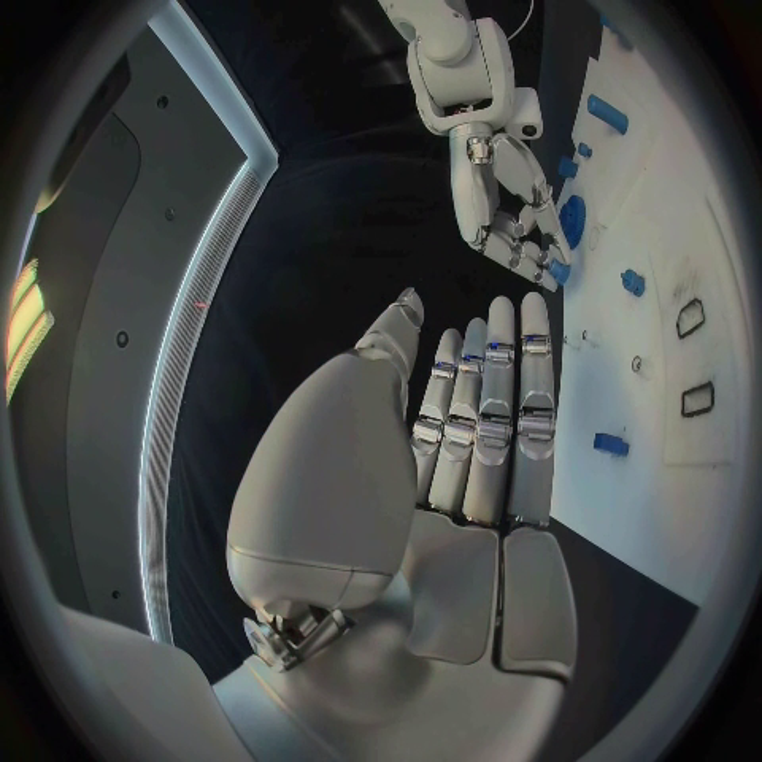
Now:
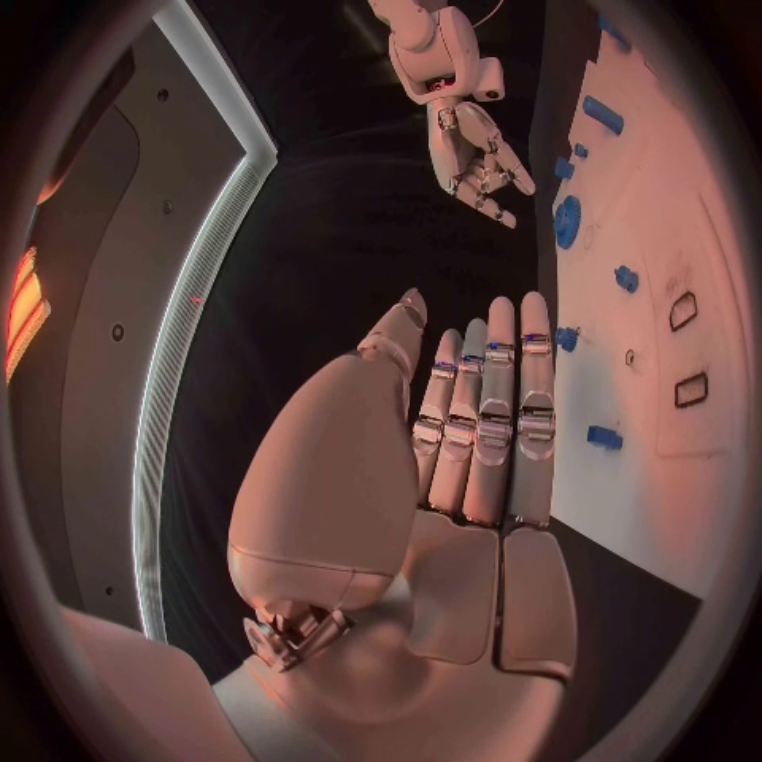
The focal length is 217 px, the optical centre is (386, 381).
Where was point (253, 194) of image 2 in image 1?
[254, 198]
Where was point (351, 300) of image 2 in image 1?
[354, 303]
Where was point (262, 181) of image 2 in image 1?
[264, 186]
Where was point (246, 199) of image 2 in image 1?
[248, 203]
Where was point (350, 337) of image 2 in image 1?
[351, 338]
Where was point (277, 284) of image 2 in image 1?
[279, 288]
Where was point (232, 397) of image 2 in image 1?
[236, 401]
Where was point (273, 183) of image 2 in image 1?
[275, 186]
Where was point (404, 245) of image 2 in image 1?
[406, 246]
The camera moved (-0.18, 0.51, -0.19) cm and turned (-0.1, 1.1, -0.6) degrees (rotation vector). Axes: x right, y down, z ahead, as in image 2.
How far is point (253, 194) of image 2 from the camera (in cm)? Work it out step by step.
In image 1: (254, 198)
Lens distortion: too large to triangulate
Estimated depth ≈ 107.0 cm
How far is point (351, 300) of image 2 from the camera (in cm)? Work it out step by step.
In image 1: (354, 303)
Lens distortion: too large to triangulate
Estimated depth ≈ 64.8 cm
